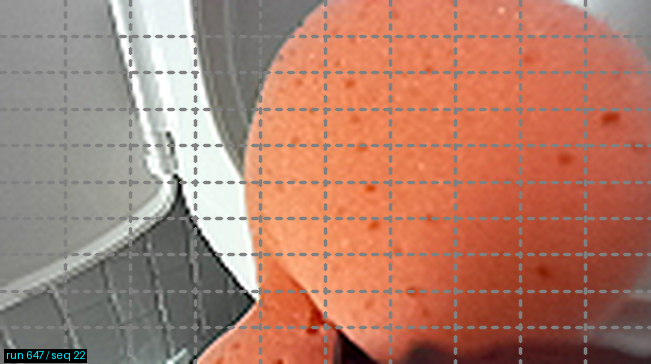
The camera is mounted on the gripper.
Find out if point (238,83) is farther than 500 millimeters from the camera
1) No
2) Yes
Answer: 1) No
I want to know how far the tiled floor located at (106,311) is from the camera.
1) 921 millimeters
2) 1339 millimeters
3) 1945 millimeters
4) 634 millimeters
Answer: 4) 634 millimeters
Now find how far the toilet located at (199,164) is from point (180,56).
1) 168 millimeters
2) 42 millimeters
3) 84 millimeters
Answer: 3) 84 millimeters
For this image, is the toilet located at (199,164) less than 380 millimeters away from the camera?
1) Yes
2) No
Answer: 1) Yes
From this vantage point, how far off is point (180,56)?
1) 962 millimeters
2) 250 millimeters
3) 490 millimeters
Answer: 2) 250 millimeters
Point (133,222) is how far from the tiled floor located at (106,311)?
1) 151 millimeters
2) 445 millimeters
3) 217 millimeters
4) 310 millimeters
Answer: 2) 445 millimeters
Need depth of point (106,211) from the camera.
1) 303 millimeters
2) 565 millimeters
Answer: 1) 303 millimeters
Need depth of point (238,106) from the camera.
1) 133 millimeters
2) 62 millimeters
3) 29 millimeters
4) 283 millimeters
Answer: 4) 283 millimeters
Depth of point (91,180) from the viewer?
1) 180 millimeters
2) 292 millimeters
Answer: 2) 292 millimeters
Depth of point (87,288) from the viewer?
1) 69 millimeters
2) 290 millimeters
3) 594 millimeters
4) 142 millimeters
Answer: 3) 594 millimeters
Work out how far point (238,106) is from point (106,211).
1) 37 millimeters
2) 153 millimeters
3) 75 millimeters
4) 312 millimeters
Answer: 2) 153 millimeters
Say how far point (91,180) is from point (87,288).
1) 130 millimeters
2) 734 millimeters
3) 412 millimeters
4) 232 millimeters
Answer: 3) 412 millimeters
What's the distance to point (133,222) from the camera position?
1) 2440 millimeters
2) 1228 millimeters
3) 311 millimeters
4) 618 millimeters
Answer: 3) 311 millimeters
